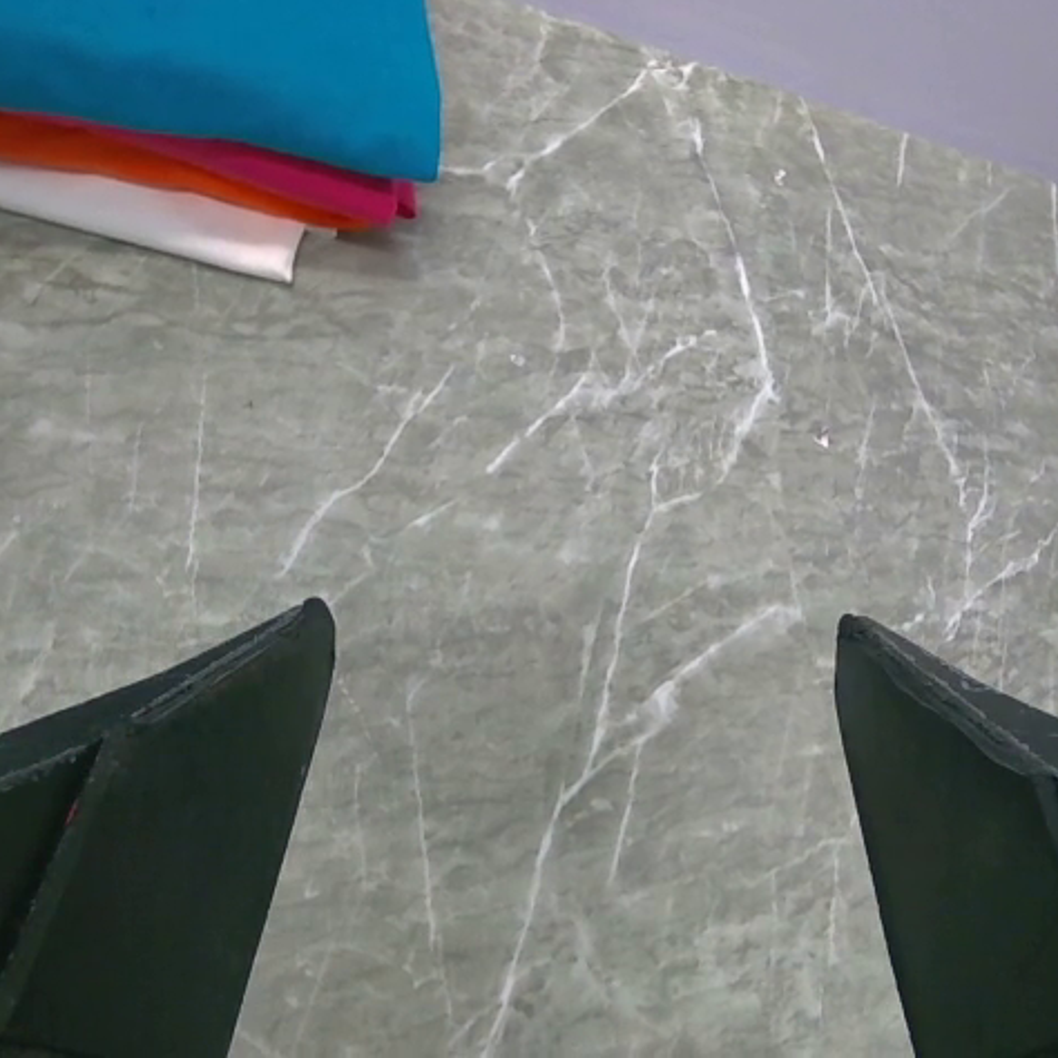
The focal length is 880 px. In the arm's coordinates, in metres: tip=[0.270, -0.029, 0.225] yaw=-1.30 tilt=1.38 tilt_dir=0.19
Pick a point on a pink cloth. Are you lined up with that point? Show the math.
Pink cloth: pixel (378, 199)
Spot straight below the gripper: (386, 820)
Offset right in the image ~ -0.046 m
Offset up in the image ~ 0.254 m
Image right, in the arm's axes = (cos(yaw), sin(yaw)) = (cos(-1.30), sin(-1.30)) = (0.267, -0.964)
Image up, in the arm's axes = (-sin(yaw), cos(yaw)) = (0.964, 0.267)
Move = offset right * image right + offset up * image up = -0.046 * (0.267, -0.964) + 0.254 * (0.964, 0.267) = (0.233, 0.112) m
Target = tip + move = (0.270, -0.029) + (0.233, 0.112) = (0.503, 0.083) m
Distance to move = sqrt(0.233**2 + 0.112**2) = 0.259 m
Lined up (within 0.02 m)? 0.259 >= 0.02, so no
